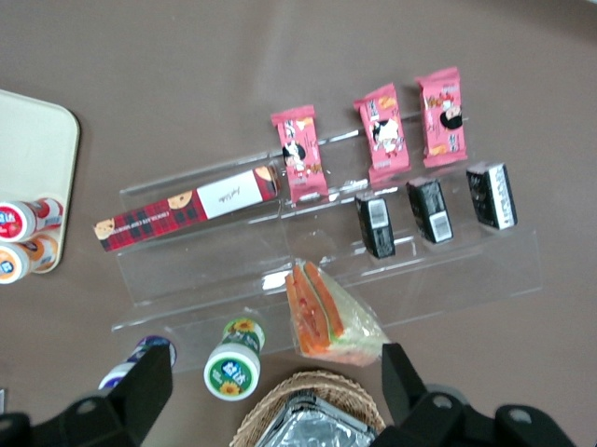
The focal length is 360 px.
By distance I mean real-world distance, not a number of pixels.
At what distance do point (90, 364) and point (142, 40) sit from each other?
0.535 m

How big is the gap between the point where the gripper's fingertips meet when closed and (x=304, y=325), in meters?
0.204

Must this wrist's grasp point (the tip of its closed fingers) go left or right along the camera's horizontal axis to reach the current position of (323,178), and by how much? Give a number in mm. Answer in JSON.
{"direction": "right", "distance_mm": 37}

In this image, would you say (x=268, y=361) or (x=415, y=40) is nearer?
(x=415, y=40)

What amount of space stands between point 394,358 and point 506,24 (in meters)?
0.572

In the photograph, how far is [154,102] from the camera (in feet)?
1.750

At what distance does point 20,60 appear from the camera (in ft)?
1.720

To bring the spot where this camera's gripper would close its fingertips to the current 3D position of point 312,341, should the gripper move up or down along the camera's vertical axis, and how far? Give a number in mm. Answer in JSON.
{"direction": "down", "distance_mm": 57}

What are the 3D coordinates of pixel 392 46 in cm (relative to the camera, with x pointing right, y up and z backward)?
(12.9, 25.8, -51.6)

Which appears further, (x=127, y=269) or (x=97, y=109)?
(x=127, y=269)

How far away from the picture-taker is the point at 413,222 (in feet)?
1.555

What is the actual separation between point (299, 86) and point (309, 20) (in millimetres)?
92

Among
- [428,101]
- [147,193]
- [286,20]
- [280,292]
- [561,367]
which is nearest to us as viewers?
[280,292]

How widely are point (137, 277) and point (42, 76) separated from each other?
333 millimetres

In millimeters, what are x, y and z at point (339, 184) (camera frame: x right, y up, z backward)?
(56, 60, -550)

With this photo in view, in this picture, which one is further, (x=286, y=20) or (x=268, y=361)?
(x=268, y=361)

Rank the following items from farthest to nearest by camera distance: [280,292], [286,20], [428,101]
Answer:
1. [286,20]
2. [428,101]
3. [280,292]

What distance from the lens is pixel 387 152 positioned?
47.6 centimetres

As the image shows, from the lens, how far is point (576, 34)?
510 mm

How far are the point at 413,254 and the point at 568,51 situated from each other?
38.8cm

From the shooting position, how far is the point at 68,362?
612mm

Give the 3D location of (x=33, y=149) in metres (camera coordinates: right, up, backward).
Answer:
(-0.412, 0.115, -0.545)

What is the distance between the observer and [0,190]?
0.557 metres

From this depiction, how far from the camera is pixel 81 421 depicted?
0.296 ft

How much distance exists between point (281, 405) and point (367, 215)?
35.5cm

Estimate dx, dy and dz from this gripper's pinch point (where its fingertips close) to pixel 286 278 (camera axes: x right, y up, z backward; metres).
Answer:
(-0.008, -0.010, -0.261)

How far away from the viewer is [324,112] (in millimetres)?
533
